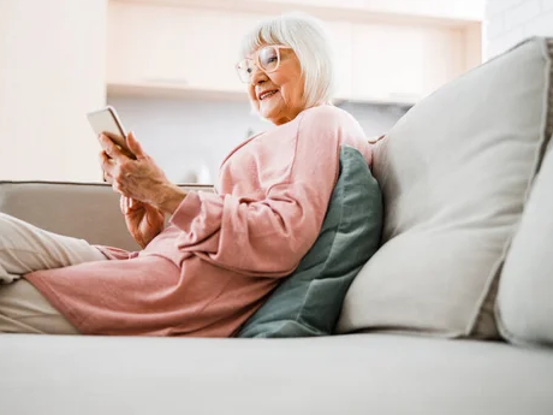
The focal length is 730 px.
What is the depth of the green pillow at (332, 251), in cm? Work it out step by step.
Edge pixels: (361, 152), (256, 337)
Physical span: about 35.4 cm
Apparent span = sqrt((361 - 256)^2 + (337 - 152)^2) = 213 px
Depth = focal length * physical span / apparent span = 730 * 35.4 / 213 = 121.3 cm
